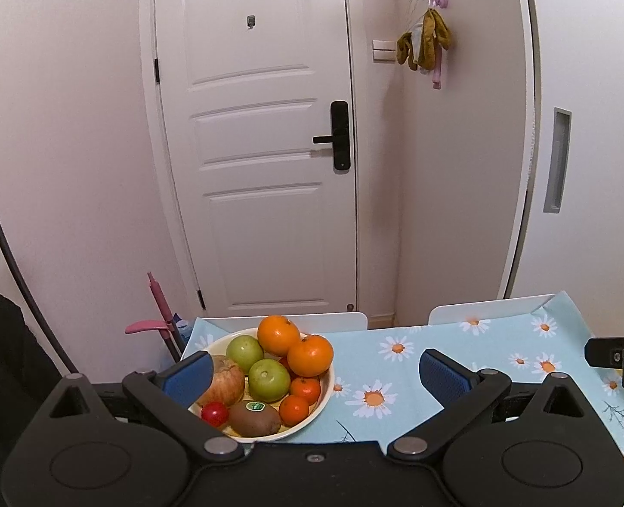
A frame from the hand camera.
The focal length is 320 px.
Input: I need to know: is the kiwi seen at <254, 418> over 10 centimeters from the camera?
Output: Yep
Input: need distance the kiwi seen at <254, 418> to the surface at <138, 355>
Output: 90.2 centimeters
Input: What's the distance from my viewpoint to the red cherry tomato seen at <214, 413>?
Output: 31.6 centimeters
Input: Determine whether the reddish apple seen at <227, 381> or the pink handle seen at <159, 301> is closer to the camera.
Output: The reddish apple
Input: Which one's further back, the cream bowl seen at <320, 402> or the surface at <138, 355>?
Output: The surface at <138, 355>
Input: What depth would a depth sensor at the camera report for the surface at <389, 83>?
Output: 108.8 centimeters
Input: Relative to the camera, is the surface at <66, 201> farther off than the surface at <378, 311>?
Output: Nope
